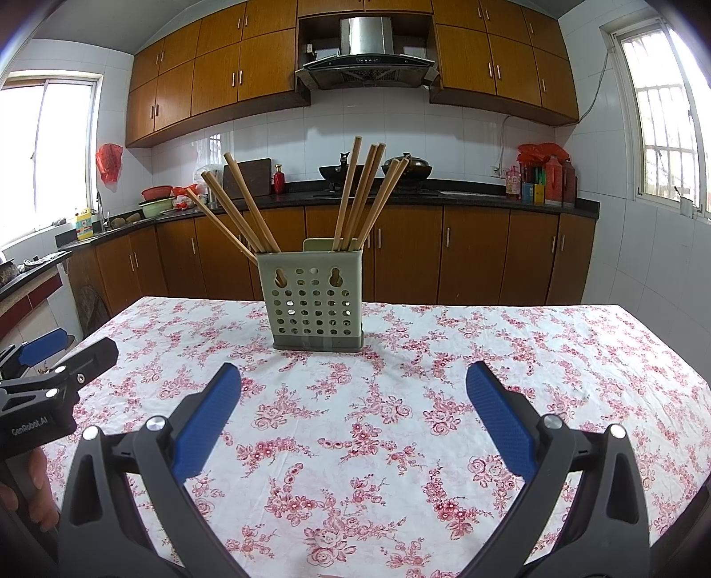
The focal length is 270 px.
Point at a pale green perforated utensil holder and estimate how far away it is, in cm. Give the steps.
Pixel: (314, 314)
Edge pixels: (308, 239), (309, 350)
Size in pixels = sqrt((309 - 308)^2 + (350 - 239)^2) = 111 px
True size ≈ 15.6 cm
Depth = focal length * true size / size in pixels = 270 * 15.6 / 111 = 37.9 cm
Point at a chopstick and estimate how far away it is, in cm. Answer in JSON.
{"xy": [270, 241], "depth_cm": 30.8}
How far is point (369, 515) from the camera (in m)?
0.16
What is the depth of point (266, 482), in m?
0.18
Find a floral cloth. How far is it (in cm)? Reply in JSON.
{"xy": [344, 464], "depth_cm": 20.7}
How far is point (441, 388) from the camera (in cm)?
29.4
